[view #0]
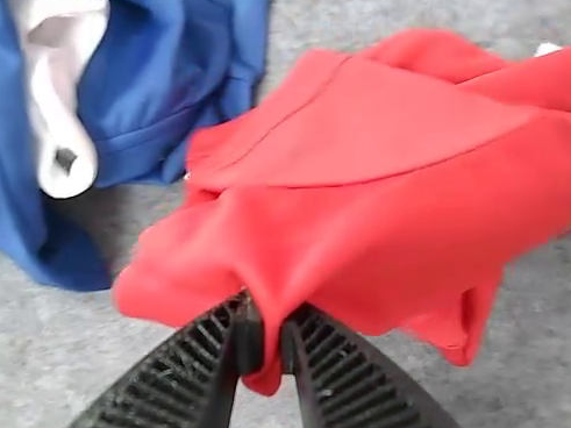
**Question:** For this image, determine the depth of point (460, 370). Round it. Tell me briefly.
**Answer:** Estimated at 10 inches.

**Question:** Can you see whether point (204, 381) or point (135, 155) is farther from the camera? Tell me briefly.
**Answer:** That would be point (135, 155).

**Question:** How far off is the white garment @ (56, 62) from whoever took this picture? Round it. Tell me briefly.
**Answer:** Around 9 inches.

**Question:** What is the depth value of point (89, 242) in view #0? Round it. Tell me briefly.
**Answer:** Close to 11 inches.

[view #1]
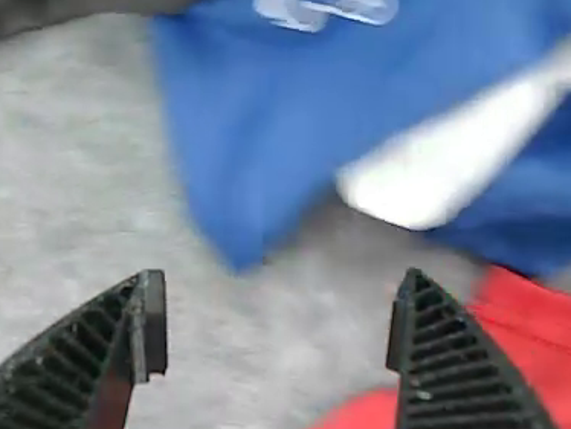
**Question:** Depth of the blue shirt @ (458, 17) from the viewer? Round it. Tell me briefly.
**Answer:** Maybe 6 inches.

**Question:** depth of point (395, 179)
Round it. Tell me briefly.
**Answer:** Estimated at 7 inches.

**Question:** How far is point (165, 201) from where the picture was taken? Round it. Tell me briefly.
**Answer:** Its depth is about 9 inches.

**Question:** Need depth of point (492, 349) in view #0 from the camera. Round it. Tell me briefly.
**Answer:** I'd estimate 10 inches.

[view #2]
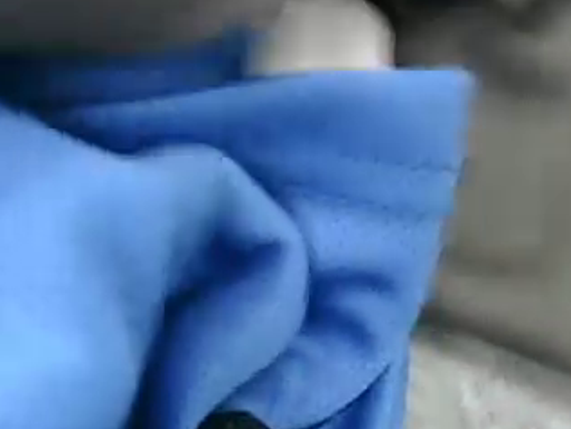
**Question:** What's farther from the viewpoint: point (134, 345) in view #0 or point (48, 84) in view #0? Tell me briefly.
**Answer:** Point (134, 345) in view #0 is the farther one.

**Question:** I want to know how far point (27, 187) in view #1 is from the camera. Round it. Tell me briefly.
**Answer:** Estimated at 9 inches.

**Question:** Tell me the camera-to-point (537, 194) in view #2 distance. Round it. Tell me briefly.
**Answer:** Depth: 6 inches.

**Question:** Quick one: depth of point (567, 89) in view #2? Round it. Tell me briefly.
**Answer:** Roughly 6 inches.

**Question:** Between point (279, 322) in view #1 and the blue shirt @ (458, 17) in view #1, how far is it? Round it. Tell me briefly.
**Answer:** They're about 5 inches apart.

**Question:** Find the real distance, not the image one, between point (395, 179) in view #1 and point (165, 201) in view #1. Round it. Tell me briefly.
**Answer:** My estimate is 3 inches.

